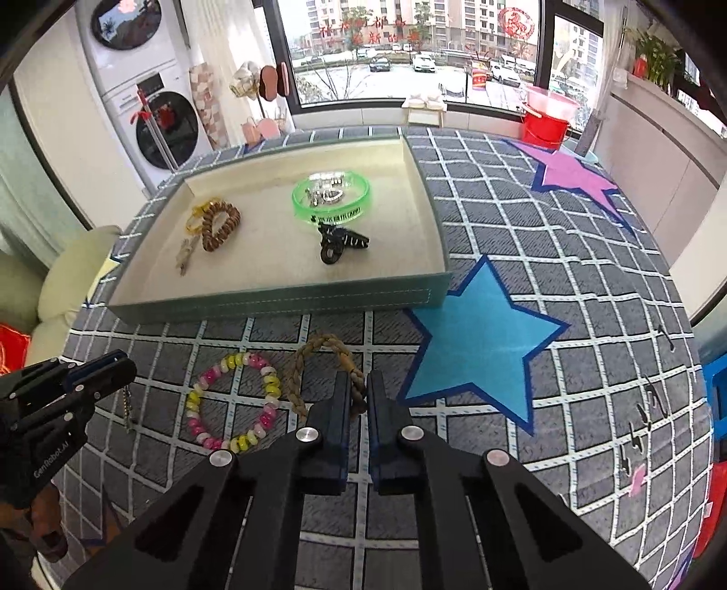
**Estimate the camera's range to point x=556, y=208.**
9 in

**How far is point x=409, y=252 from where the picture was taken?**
8 in

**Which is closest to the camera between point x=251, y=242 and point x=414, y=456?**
point x=414, y=456

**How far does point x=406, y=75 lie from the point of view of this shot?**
53 in

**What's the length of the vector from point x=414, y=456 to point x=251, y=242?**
9 in

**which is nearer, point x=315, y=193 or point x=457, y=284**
point x=457, y=284

